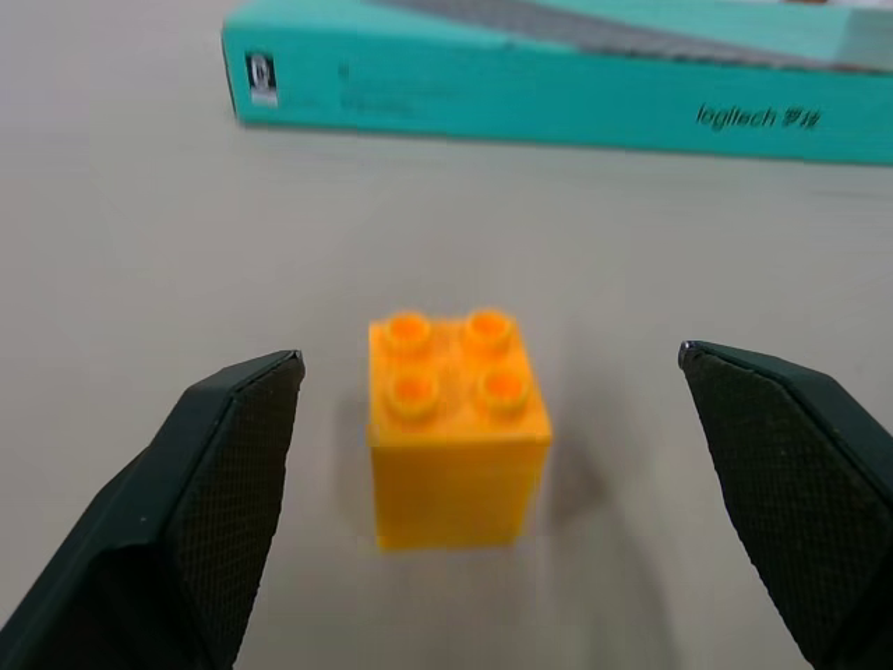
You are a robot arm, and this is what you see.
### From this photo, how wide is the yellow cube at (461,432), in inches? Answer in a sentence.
The yellow cube at (461,432) is approximately 1.2 in in width.

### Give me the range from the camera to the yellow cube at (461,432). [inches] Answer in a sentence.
Seen from the camera, the yellow cube at (461,432) lies at a depth of 3.6 in.

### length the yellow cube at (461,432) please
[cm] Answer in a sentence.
The length of the yellow cube at (461,432) is about 4.6 cm.

